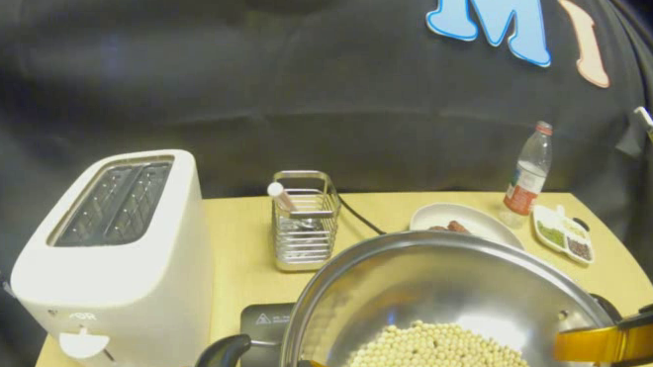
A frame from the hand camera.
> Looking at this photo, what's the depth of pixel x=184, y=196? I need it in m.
That's 0.261 m.
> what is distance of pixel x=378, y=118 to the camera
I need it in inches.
That's 22.1 in.
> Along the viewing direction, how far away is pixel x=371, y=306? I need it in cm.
Looks like 22.7 cm.
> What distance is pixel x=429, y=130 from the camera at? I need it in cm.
It's 60.1 cm away.
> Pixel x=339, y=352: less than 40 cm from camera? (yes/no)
yes
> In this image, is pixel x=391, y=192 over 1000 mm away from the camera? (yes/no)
no
